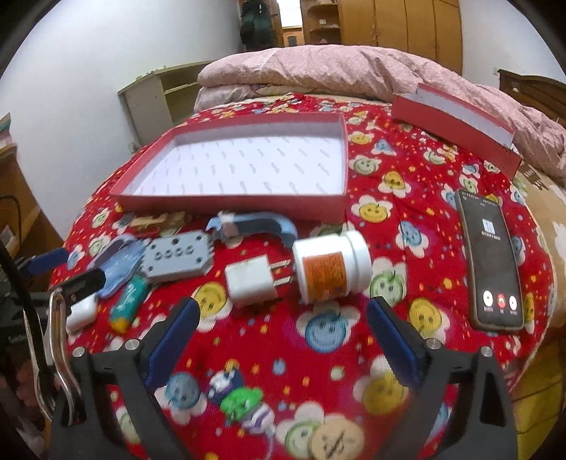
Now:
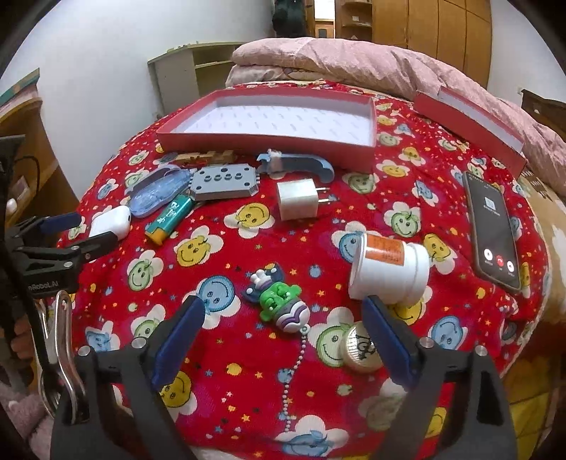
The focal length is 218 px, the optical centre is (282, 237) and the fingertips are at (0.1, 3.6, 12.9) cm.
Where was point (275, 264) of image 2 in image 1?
[234, 366]
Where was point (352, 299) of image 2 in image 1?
[321, 394]
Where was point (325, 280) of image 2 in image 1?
[290, 376]
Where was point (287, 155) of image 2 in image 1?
[241, 218]
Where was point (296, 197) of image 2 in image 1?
[247, 286]
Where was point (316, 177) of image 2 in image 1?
[277, 242]
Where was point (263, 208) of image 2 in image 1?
[219, 290]
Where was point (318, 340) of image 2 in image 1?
[287, 437]
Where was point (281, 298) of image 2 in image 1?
[241, 408]
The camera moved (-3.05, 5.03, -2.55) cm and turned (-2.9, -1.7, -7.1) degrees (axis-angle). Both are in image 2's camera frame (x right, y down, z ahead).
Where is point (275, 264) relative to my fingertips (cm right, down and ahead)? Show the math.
In image 1: (234, 366)
Lens distortion: too large to triangulate
Depth: about 14.1 cm
Right of the camera = (x - centre x) * depth / focal length = (275 - 282) * 14.1 / 218 = -0.5 cm
Down from the camera = (y - centre y) * depth / focal length = (264 - 237) * 14.1 / 218 = 1.7 cm
Offset = (right, down, depth) - fingertips = (-0.5, 1.7, 14.1) - (0.1, 3.6, 12.9) = (-0.6, -1.9, 1.2) cm
Would closing now pinch that exact spot? no
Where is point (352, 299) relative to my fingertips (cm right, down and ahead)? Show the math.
In image 1: (321, 394)
Lens distortion: too large to triangulate
Depth: about 13.4 cm
Right of the camera: about 4.6 cm
Down from the camera: about 4.0 cm
Offset = (right, down, depth) - fingertips = (4.6, 4.0, 13.4) - (0.1, 3.6, 12.9) = (4.5, 0.4, 0.5) cm
Would closing now pinch that exact spot? maybe
